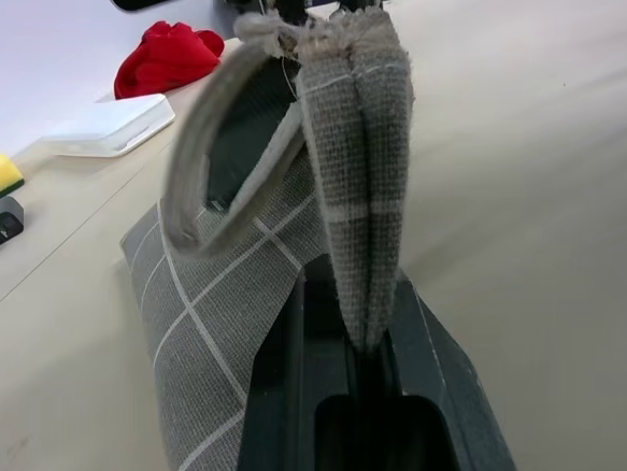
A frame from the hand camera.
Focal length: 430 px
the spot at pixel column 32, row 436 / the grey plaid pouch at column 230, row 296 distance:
130 mm
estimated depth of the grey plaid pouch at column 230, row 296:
118 mm
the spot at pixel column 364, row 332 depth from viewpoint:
64 mm
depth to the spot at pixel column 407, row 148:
61 mm
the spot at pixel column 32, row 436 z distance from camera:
175 mm
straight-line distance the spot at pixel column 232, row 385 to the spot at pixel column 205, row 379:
10 mm
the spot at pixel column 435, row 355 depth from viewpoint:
60 mm
